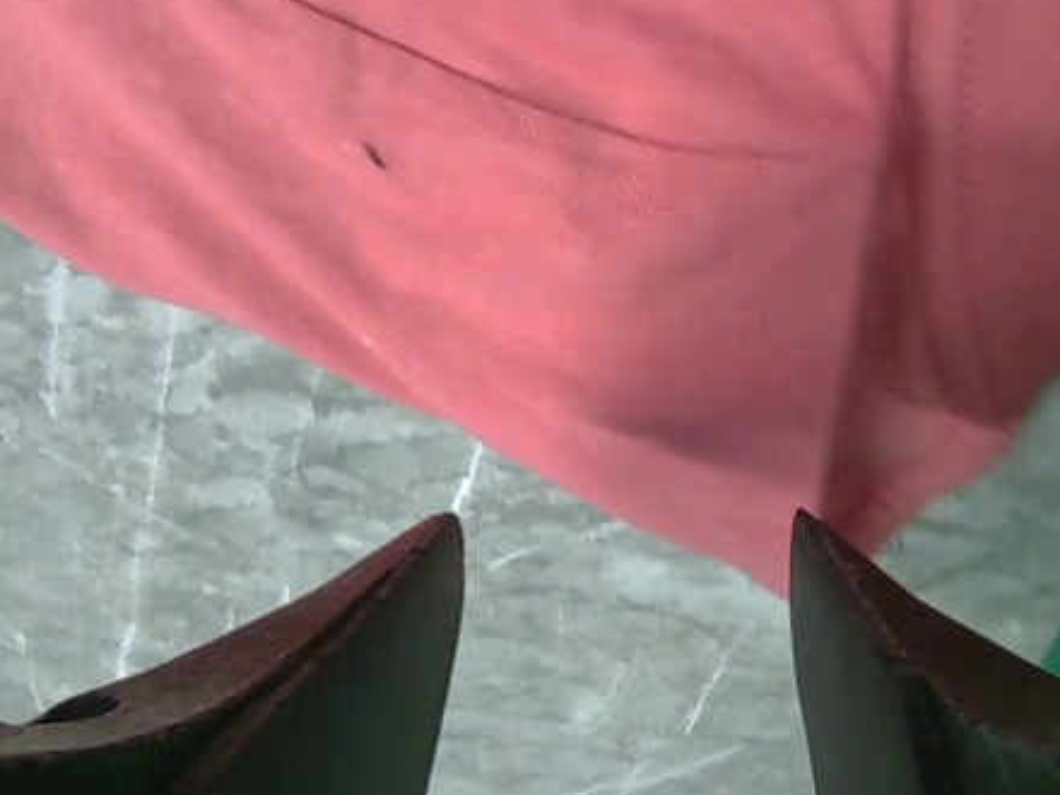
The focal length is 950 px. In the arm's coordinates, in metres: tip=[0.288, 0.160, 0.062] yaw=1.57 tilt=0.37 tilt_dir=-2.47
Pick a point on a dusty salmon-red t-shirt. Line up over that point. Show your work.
Dusty salmon-red t-shirt: at (654, 162)
Where the gripper would land: (684, 394)
Gap right in the picture ~ -0.007 m
Gap up in the picture ~ 0.044 m
Picture right, in the arm's axes = (cos(yaw), sin(yaw)) = (cos(1.57), sin(1.57)) = (0.001, 1.000)
Picture up, in the arm's axes = (-sin(yaw), cos(yaw)) = (-1.000, 0.001)
Move = gap right * picture right + gap up * picture up = -0.007 * (0.001, 1.000) + 0.044 * (-1.000, 0.001) = (-0.044, -0.007) m
Goal = tip + move = (0.288, 0.160) + (-0.044, -0.007) = (0.244, 0.153) m
Distance to move = sqrt((-0.044)**2 + (-0.007)**2) = 0.045 m
Already lined up (within 0.02 m)? 0.045 >= 0.02, so no
